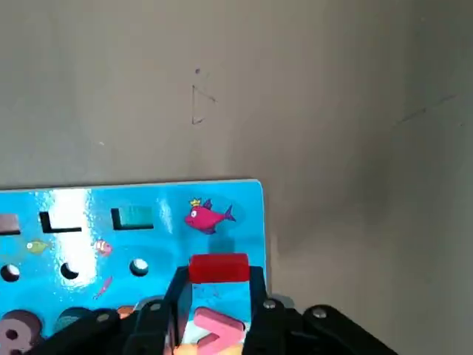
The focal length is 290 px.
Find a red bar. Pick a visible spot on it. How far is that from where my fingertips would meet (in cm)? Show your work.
Where the fingertips would meet: pixel (221, 279), depth ≈ 15.6 cm
Red bar: pixel (208, 268), depth ≈ 14.7 cm
Ahead = object depth − fingertip depth = 14.7 − 15.6 = -0.9 cm
Right of the fingertips ≈ -0.7 cm
Down from the fingertips ≈ -0.9 cm
Total distance = √(ahead² + right² + down²) = √((-0.9)² + (-0.7)² + (-0.9)²) = 1.5 cm
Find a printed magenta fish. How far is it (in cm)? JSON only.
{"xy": [202, 218], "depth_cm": 17.5}
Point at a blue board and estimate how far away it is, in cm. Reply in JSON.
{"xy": [76, 233], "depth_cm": 17.9}
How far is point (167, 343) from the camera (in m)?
0.100
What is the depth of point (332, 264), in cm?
18.5
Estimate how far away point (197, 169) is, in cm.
17.4
